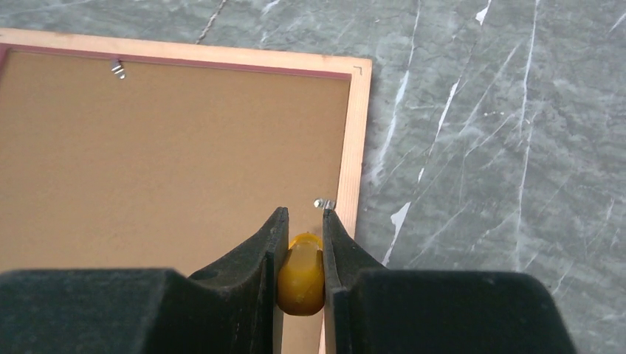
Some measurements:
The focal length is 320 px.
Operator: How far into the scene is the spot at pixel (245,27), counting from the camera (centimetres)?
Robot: 29.0 centimetres
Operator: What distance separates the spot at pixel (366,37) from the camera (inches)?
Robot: 11.1 inches
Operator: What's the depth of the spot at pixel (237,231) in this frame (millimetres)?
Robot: 240 millimetres
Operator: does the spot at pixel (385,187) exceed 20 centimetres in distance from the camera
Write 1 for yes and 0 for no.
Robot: 1
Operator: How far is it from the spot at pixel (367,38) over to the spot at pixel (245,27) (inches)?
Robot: 4.4 inches
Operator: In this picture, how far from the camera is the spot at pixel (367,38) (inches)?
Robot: 11.1 inches
